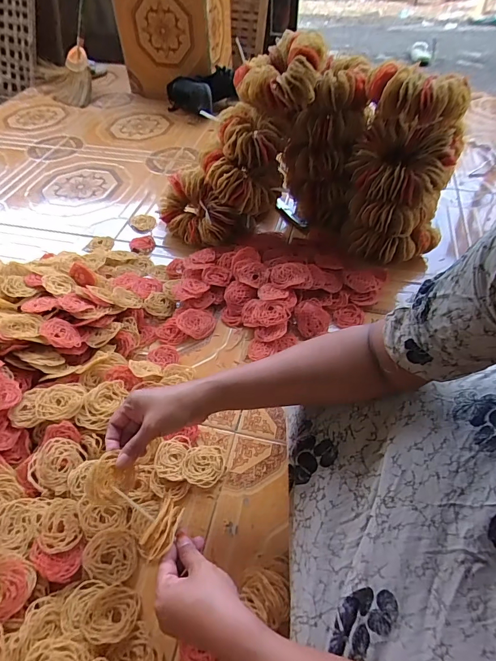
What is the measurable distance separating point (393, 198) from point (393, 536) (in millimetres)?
582

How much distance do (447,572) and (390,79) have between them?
0.693 metres

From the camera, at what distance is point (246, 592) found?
433 millimetres

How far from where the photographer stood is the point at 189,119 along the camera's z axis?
1.318 metres

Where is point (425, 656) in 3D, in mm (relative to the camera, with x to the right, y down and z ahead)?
(151, 277, 326)

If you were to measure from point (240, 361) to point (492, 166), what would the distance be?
92.2 cm

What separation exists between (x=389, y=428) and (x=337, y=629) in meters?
0.203

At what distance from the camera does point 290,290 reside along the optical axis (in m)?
0.711

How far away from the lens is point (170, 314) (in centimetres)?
73.8

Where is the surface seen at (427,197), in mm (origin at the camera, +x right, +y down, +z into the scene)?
(331, -246, 710)

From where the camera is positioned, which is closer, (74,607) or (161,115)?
(74,607)

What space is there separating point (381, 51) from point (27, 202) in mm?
2266

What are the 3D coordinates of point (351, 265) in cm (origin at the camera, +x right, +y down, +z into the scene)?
(21.5, -13.5, 80.0)

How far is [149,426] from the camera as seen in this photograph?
437 millimetres

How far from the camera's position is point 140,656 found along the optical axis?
416mm

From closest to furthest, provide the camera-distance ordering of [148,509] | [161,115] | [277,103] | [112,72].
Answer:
[148,509] → [277,103] → [161,115] → [112,72]

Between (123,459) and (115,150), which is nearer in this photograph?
(123,459)

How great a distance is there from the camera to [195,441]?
57.3 cm

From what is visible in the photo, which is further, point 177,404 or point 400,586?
point 177,404

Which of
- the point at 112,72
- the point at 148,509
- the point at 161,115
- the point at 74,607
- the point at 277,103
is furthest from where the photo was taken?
the point at 112,72

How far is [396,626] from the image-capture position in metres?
0.345

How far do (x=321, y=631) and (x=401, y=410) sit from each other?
0.239 m

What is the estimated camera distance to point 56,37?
5.794 ft
